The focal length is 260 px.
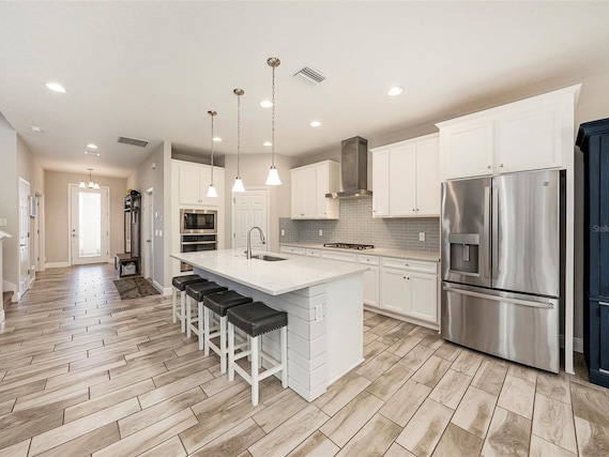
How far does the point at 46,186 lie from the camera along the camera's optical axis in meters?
7.08

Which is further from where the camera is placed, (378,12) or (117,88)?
(117,88)

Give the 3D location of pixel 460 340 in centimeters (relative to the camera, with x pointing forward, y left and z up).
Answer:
(292, -165, -120)

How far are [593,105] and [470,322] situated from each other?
2447 millimetres

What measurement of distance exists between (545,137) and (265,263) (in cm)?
284

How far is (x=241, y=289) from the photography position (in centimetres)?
274

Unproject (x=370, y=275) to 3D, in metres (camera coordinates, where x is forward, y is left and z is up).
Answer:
(3.88, -0.94, -0.68)

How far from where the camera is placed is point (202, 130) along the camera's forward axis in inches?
157

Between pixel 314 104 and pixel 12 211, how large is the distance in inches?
197

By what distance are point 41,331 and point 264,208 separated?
147 inches

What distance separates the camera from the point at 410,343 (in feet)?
9.91

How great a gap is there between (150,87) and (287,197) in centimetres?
330

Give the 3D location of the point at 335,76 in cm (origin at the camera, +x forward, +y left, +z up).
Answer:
(259, -29, 148)

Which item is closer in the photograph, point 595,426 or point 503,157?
point 595,426

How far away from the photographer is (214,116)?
346cm

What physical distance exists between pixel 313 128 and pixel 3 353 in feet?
14.8

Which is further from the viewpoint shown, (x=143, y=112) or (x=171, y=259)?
(x=171, y=259)

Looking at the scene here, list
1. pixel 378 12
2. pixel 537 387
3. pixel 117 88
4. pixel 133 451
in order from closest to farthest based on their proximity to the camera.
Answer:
pixel 133 451
pixel 378 12
pixel 537 387
pixel 117 88

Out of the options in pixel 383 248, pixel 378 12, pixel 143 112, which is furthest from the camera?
pixel 383 248

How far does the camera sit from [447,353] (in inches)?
110

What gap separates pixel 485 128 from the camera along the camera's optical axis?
2.82 m

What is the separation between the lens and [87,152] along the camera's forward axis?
17.1 feet

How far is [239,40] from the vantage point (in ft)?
6.65
